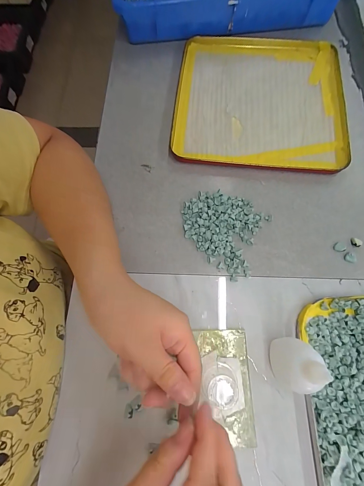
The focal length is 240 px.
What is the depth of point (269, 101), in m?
0.344
